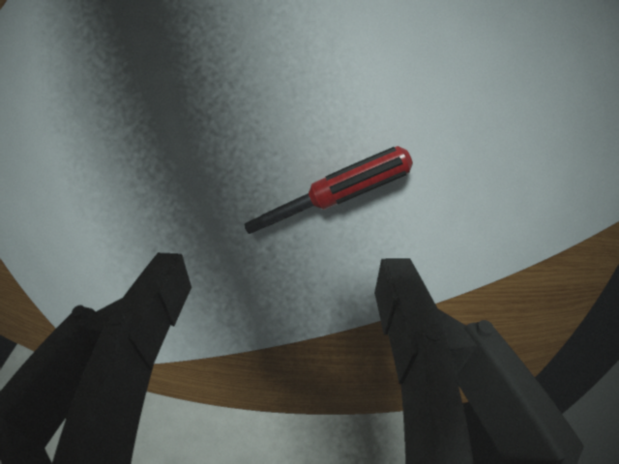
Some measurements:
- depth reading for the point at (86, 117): 0.112 metres
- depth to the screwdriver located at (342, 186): 0.120 metres
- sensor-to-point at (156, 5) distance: 0.088 metres
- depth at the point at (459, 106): 0.114 metres
